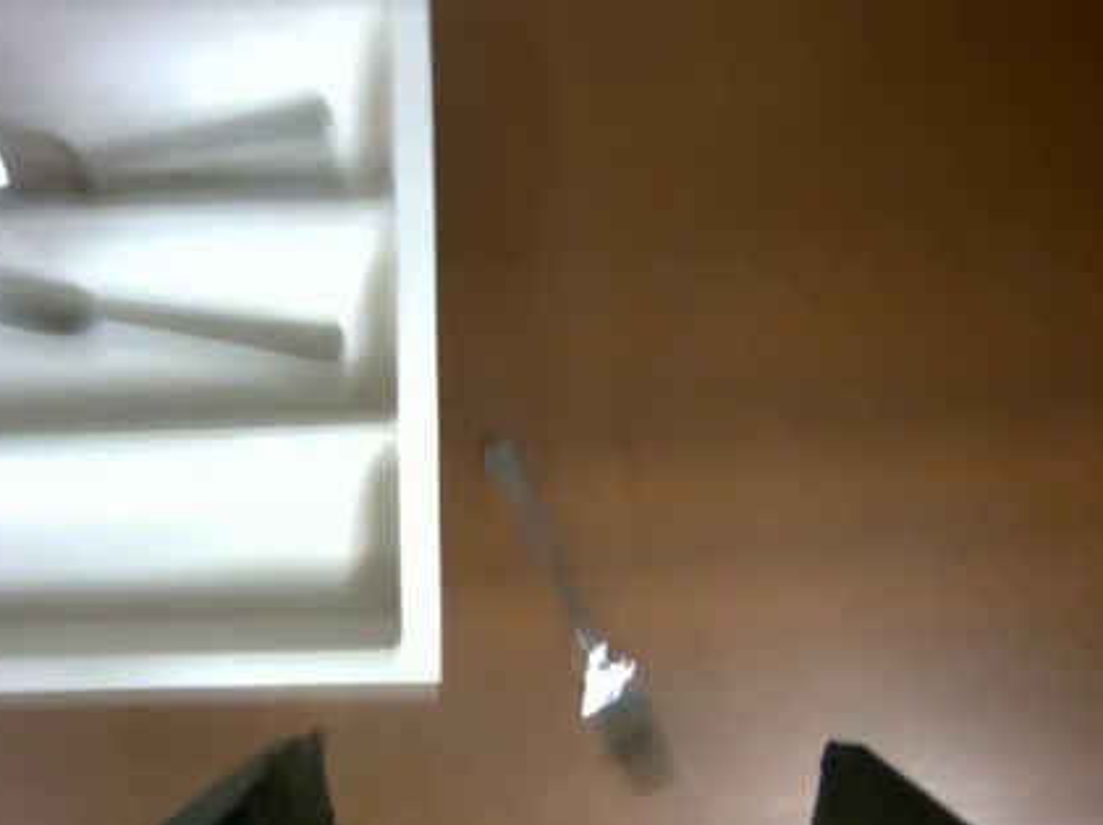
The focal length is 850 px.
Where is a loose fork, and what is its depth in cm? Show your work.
Position in the image: (575, 616)
Endpoints: (507, 436), (648, 788)
Size in pixels = √((648 − 507)² + (788 − 436)²) = 379 px
Real size ≈ 19.5 cm
Distance = focal length × real size / size in pixels = 850 × 19.5 / 379 = 43.7 cm
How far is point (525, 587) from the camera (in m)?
0.437
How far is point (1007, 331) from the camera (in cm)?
45.0
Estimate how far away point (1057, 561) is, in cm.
44.4
